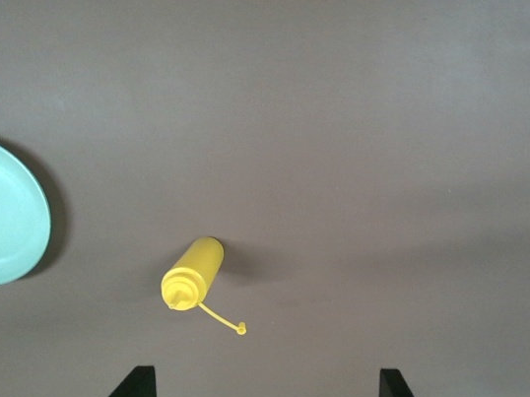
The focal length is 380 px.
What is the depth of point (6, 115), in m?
0.48
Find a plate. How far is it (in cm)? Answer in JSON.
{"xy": [14, 214], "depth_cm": 50.6}
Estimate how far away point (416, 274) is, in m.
0.56
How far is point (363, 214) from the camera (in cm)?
53.0
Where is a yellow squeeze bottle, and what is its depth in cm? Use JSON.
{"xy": [185, 286], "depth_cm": 39.6}
